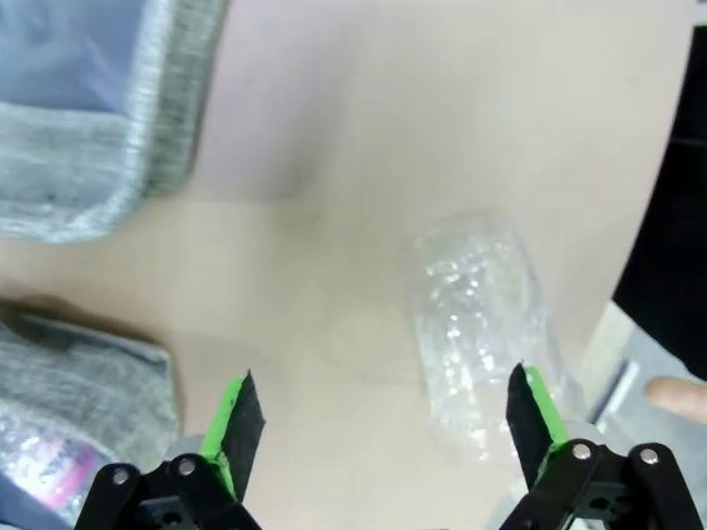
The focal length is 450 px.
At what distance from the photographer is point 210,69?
0.631 feet

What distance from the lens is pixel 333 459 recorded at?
0.930 ft

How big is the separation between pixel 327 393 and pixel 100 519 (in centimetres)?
19.6

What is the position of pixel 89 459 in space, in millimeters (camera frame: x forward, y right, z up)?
(228, -161, -118)

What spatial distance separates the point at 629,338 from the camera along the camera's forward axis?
1.54 m

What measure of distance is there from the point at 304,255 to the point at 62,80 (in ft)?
0.50

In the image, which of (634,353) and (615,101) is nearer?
(615,101)

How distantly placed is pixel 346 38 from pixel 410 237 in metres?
0.11

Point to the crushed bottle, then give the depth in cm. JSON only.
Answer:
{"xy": [480, 337], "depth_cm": 26.5}

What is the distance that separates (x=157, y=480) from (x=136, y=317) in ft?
0.53

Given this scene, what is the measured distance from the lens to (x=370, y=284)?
0.796 feet

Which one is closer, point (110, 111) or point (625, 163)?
point (110, 111)

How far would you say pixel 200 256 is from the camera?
8.80 inches

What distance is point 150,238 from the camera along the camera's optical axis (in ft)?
0.71

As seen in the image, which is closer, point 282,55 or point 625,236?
point 282,55

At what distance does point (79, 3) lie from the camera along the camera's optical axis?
163 millimetres

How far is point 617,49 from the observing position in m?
0.21

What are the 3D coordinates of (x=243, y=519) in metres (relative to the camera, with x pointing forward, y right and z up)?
(0.075, -0.021, -0.048)
